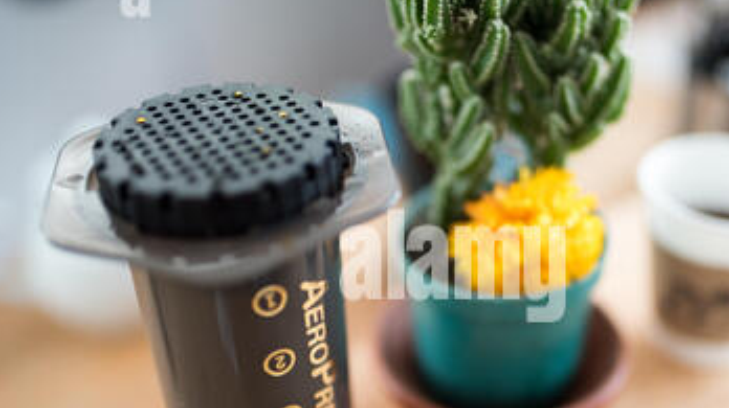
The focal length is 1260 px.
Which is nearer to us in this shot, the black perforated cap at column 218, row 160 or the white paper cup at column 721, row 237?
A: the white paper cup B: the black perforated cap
B
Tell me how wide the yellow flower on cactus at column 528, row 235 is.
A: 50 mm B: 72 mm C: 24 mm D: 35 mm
A
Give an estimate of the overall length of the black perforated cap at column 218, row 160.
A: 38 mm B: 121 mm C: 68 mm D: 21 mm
C
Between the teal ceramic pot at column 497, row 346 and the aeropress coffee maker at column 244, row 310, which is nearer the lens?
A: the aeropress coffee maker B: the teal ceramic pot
A
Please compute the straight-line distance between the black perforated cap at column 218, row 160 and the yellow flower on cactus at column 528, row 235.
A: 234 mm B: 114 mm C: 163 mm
B
